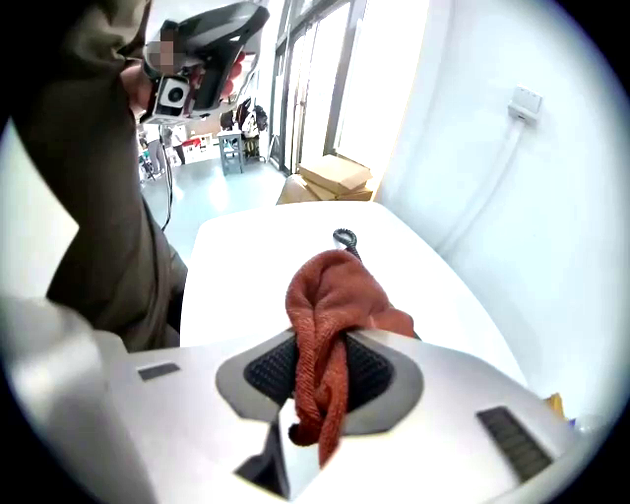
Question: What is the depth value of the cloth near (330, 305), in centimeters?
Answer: In camera coordinates, the cloth near (330, 305) has a depth of 9.4 cm.

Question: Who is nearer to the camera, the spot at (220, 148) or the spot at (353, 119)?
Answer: Between the spot at (353, 119) and the spot at (220, 148), the nearer to the camera turns out to be the spot at (353, 119).

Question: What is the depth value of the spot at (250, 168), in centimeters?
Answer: The camera is separated from the spot at (250, 168) by 282.2 cm.

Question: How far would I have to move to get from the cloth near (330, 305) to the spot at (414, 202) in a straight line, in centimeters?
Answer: Measured in 3D, the distance from the cloth near (330, 305) to the spot at (414, 202) is 54.6 cm.

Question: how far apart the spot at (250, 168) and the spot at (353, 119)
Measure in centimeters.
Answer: Going straight from the spot at (250, 168) to the spot at (353, 119) covers 267.2 cm.

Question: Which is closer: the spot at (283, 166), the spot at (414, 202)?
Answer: Between the spot at (283, 166) and the spot at (414, 202), the one closer to the camera is the spot at (414, 202).

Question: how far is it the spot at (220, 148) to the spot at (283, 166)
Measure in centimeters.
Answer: Straight-line distance, the spot at (220, 148) to the spot at (283, 166): 128.8 cm.

